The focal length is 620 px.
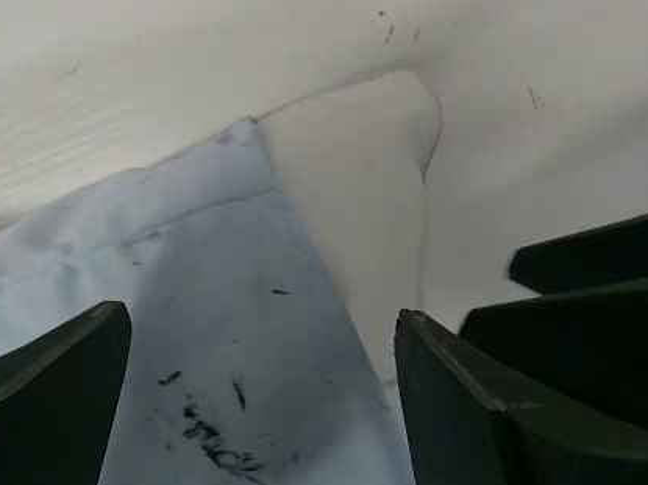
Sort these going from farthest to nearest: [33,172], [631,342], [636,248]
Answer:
[33,172]
[636,248]
[631,342]

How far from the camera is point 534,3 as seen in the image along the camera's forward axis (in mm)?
336

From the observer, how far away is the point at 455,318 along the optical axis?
34.9 centimetres

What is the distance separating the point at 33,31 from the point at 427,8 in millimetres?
204

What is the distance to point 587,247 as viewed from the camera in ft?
0.769

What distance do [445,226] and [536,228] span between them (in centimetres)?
5.2

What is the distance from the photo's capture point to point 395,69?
329 mm

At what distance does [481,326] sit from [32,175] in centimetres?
24.3

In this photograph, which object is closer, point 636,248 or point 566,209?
point 636,248

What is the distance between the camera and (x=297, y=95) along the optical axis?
0.324 meters

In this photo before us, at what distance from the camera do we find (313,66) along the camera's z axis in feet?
1.061

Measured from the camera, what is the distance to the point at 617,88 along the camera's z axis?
347 millimetres

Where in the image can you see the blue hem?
[96, 262]

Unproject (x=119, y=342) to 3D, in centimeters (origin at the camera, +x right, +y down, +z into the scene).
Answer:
(-4.7, 2.3, 13.8)

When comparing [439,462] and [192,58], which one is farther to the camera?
[192,58]

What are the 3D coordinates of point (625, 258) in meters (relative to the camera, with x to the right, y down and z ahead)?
(0.109, 0.006, 0.229)

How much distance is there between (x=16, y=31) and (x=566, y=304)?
0.286 m

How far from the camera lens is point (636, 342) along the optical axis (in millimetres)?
161
